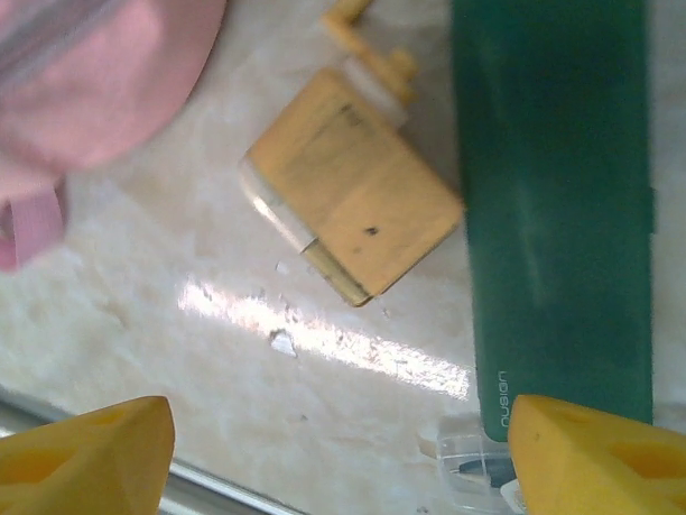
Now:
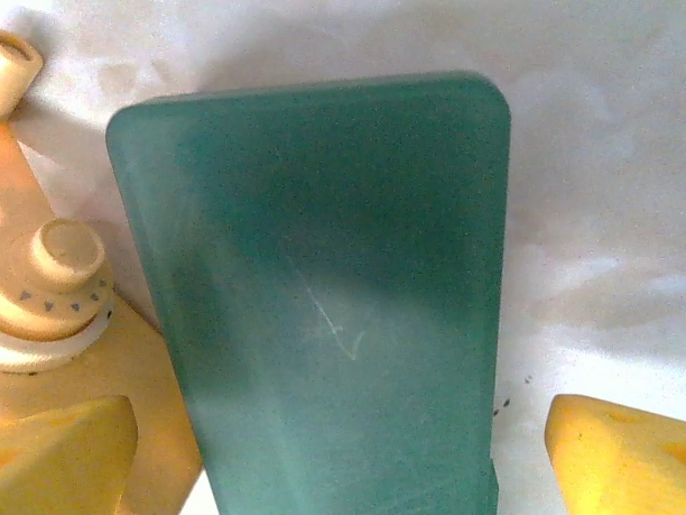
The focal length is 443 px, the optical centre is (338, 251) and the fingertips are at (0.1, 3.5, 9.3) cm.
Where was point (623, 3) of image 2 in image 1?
out of view
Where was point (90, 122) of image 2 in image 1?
[398, 25]
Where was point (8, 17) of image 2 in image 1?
out of view
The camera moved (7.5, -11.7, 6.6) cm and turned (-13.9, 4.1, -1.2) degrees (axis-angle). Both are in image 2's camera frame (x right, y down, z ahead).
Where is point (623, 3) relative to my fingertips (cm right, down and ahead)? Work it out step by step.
In image 1: out of view, so can't triangulate
Estimated depth: about 7.6 cm
Right of the camera = (x - centre x) * depth / focal length = (623 - 338) * 7.6 / 443 = 4.9 cm
Down from the camera = (y - centre y) * depth / focal length = (3 - 251) * 7.6 / 443 = -4.3 cm
From the fingertips = (right, down, depth) - fingertips = (4.9, -4.3, 7.6) - (0.1, 3.5, 9.3) = (4.8, -7.8, -1.7) cm
Would the fingertips close on that exact spot? no
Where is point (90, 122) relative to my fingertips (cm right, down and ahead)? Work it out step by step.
In image 1: (398, 25)
Lens distortion: small
Without the rotation = (398, 25) rotated by (13.9, -4.1, 1.2) degrees = (380, -129)
Shift in x = 380 - 90 = 290 px
Pixels from centre = 380 - 338 = 42 px
Depth = (focal length * move right - pixels from centre * move ahead) / shift = (443 * 7.5 - 42 * 6.6) / 290 = (3322.5 - 277.2) / 290 = 3045.3 / 290 = 10.5 cm
Right of the camera = (x - centre x) * depth / focal length = (90 - 338) * 10.5 / 443 = -5.9 cm
Down from the camera = (y - centre y) * depth / focal length = (122 - 251) * 10.5 / 443 = -3.1 cm
From the fingertips = (right, down, depth) - fingertips = (-5.9, -3.1, 10.5) - (0.1, 3.5, 9.3) = (-6.0, -6.6, 1.2) cm
Would the fingertips close on that exact spot? no
